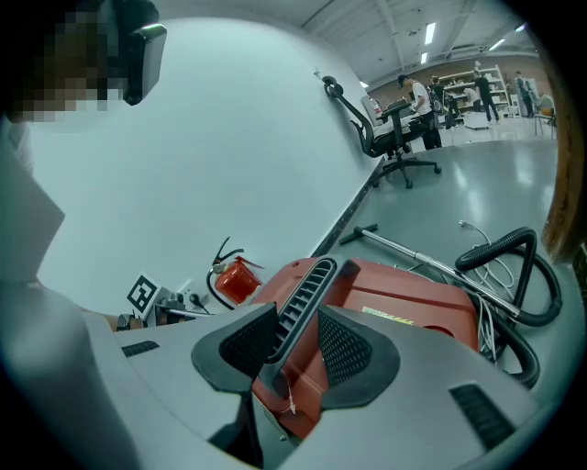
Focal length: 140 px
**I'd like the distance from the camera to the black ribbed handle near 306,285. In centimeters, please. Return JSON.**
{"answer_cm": 12.9}

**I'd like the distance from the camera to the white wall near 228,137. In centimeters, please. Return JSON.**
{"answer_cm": 49.7}

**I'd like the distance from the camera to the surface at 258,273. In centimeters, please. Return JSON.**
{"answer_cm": 59.0}

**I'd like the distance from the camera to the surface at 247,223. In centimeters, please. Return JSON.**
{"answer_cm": 56.5}

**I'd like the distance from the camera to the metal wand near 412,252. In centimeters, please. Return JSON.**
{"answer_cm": 45.6}

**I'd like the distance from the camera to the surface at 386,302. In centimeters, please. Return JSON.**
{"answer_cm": 10.8}

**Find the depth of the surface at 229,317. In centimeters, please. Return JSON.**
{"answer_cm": 7.5}

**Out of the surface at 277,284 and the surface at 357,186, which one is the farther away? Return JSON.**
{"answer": "surface at 357,186"}

